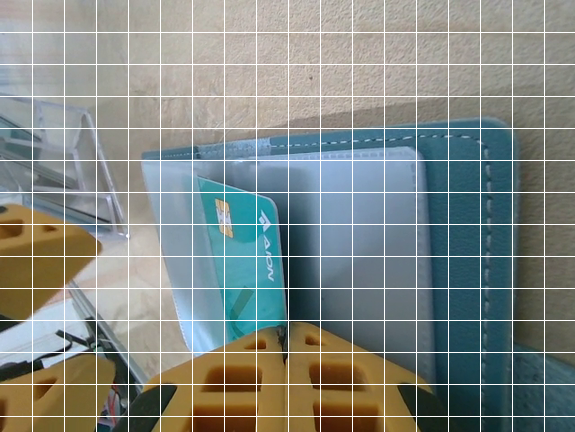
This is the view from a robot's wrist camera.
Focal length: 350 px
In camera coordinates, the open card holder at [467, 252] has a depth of 6.3 centimeters.
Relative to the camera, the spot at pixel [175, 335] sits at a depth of 22.9 centimeters.
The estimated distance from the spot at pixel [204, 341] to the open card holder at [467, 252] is 12.0 centimeters.
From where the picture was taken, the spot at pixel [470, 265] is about 6.4 centimeters away.
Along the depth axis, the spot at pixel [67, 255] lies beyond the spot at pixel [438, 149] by 9.0 centimeters.
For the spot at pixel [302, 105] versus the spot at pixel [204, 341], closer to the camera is the spot at pixel [302, 105].
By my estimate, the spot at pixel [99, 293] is 42.6 centimeters from the camera.
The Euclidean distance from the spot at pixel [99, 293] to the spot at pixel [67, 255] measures 31.5 centimeters.
